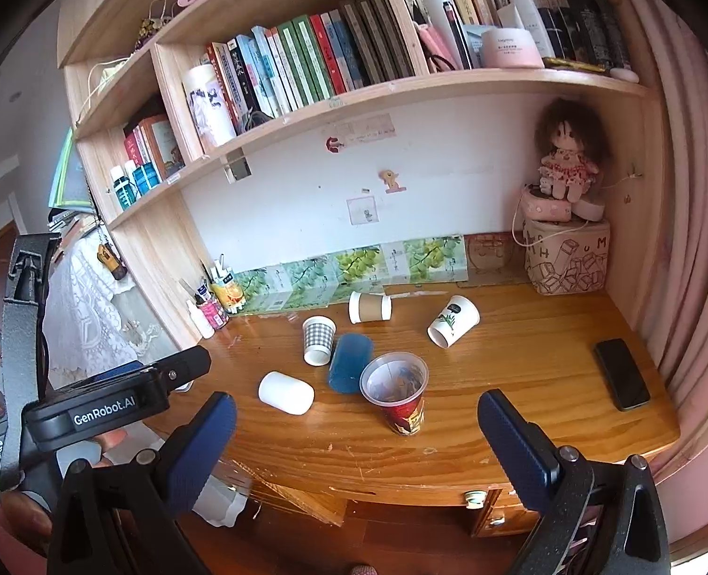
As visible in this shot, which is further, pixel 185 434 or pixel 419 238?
pixel 419 238

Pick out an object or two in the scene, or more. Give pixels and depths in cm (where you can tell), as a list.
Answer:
- brown-sleeved cup [369, 307]: 62.4 cm
- checked cup [318, 340]: 56.5 cm
- red clear-topped cup [396, 390]
- blue cup [350, 362]: 49.1 cm
- leaf-print cup [453, 321]: 49.9 cm
- white cup [286, 393]: 46.5 cm

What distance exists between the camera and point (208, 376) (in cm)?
65.0

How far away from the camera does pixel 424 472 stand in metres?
0.330

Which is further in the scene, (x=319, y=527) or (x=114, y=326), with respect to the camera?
(x=319, y=527)

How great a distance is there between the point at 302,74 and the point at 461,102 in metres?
0.335

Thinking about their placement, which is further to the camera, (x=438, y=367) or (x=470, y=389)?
(x=438, y=367)

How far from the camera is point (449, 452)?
0.345 metres

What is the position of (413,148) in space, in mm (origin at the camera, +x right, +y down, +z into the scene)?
(132, -318, 594)

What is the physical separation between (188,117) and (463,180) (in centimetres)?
58.9

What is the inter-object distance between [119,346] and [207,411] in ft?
2.532

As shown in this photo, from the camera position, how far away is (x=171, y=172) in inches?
24.21

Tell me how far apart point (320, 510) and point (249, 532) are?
1.526 feet

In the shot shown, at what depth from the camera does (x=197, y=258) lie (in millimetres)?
846

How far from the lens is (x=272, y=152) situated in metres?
0.669

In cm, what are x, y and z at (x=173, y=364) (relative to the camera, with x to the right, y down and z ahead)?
(-9.9, 4.0, 13.2)

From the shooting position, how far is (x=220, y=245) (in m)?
0.869

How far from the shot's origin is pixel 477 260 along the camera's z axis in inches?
27.60
